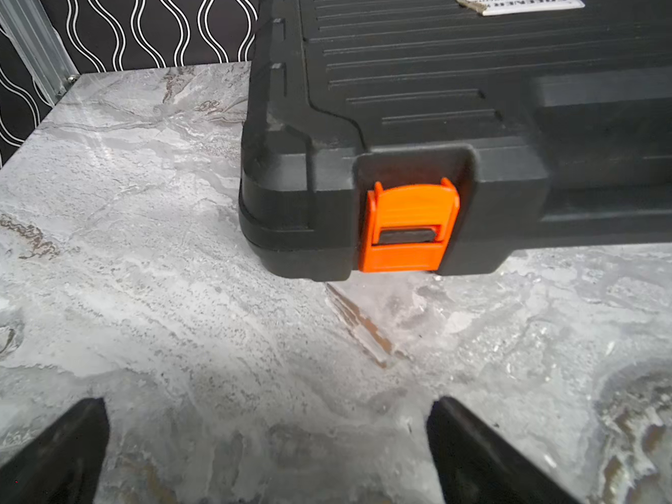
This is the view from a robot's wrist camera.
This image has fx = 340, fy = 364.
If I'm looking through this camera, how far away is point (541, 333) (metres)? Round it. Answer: ~0.19 metres
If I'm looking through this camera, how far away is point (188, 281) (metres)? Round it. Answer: ~0.19 metres
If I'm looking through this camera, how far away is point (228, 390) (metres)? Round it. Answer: ~0.16 metres
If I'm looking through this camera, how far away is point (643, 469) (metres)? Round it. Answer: ~0.16 metres
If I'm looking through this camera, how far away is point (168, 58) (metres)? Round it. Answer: ~0.36 metres
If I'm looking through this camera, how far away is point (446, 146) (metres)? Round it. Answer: ~0.14 metres
